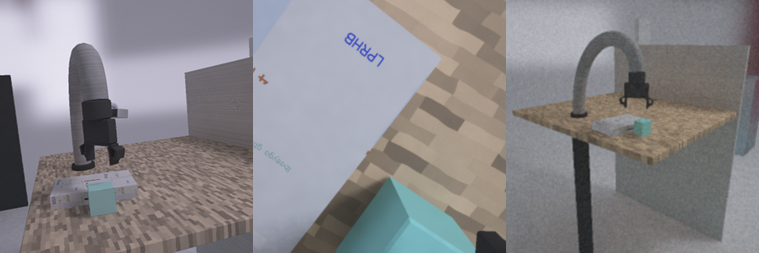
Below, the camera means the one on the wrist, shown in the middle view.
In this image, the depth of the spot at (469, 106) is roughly 21.0 cm.
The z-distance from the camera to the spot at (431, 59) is 17.0 cm.
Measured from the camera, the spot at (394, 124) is 20.7 cm away.
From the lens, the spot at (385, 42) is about 16.6 cm away.
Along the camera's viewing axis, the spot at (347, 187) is 21.0 cm out.
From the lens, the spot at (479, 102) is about 21.1 cm away.
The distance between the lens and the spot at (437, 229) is 16.6 cm.
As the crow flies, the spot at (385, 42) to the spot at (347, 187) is 9.1 cm.
